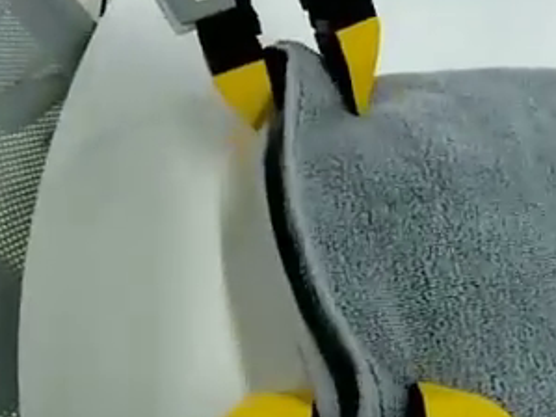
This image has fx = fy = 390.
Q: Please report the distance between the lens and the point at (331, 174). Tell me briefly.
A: The point at (331, 174) lies at roughly 157 mm from the camera.
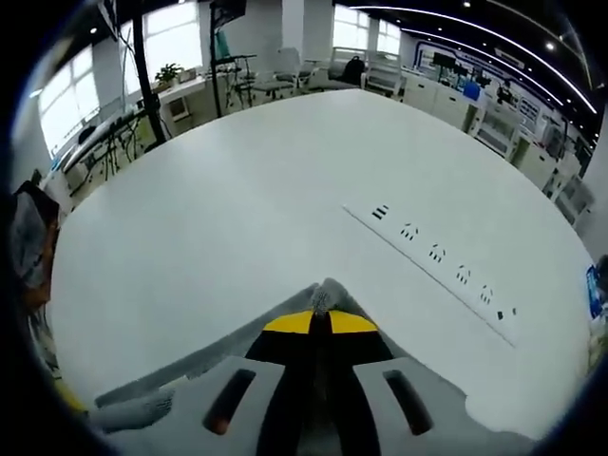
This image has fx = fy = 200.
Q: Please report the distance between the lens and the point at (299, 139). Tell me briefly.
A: The point at (299, 139) lies at roughly 351 mm from the camera.
